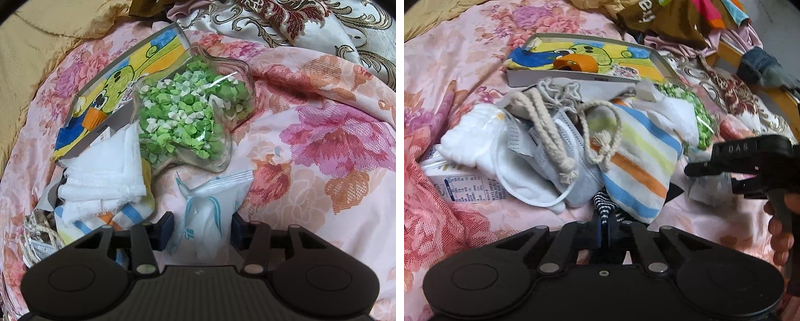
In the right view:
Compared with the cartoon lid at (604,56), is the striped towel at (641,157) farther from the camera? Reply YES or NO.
NO
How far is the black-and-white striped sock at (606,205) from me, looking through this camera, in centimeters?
About 14.7 centimeters
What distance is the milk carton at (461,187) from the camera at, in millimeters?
About 120 millimeters
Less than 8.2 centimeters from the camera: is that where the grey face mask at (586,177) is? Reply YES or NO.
NO
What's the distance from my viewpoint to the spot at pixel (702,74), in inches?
About 15.7 inches
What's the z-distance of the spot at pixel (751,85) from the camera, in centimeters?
About 34.5 centimeters
